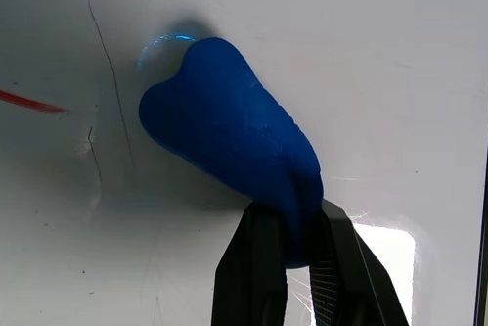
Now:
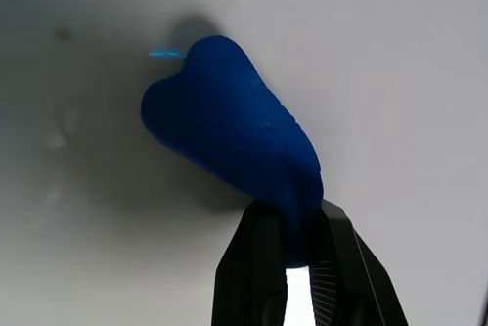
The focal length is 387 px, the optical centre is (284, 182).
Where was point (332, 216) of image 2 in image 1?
on the gripper
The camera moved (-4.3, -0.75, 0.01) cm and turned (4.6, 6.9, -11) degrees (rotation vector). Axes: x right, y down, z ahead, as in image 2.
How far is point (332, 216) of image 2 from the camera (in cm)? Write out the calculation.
Match in image 1: it moves with the camera, so can't triangulate
Depth ~ 11.4 cm
